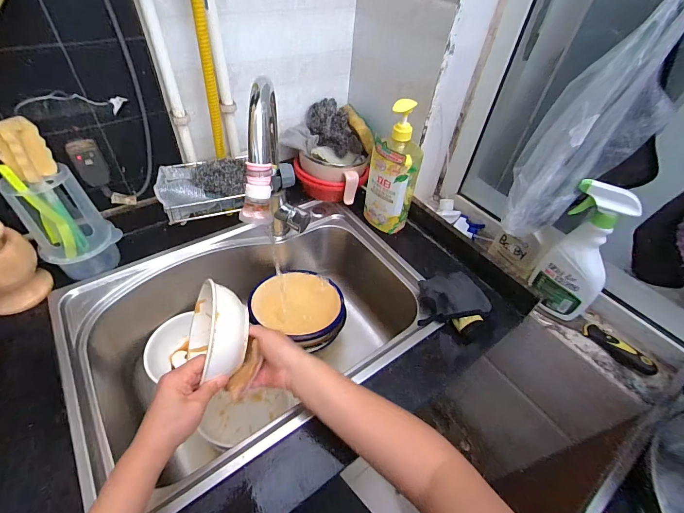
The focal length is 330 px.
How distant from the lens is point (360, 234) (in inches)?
28.64

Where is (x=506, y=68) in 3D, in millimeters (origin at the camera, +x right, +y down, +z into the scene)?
(294, -335, 593)

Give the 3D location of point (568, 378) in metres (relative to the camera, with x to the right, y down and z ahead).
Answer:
(0.409, 0.221, 0.601)

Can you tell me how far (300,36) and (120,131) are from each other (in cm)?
38.5

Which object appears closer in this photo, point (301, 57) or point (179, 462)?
point (179, 462)

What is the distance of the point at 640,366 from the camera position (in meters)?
0.546

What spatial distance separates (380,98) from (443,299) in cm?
45.3

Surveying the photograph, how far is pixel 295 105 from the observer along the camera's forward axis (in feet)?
2.430

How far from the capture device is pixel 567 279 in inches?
22.09

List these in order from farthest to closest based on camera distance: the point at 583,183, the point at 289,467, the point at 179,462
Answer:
1. the point at 179,462
2. the point at 583,183
3. the point at 289,467

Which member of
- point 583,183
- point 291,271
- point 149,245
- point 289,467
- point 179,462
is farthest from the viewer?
point 291,271

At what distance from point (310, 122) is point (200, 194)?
34.9 cm

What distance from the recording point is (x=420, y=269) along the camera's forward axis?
0.786 meters

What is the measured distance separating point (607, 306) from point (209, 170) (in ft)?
2.439

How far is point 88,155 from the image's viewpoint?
0.533 m

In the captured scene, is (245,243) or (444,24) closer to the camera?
(444,24)

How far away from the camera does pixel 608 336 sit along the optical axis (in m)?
0.582

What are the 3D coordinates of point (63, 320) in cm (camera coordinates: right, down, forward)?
(-44.8, 10.3, 53.3)

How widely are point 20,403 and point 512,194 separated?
1050 mm

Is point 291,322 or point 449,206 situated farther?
point 449,206

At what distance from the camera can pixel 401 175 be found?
2.064ft

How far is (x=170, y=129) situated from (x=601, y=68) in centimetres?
68.4

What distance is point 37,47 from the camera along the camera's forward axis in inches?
18.05
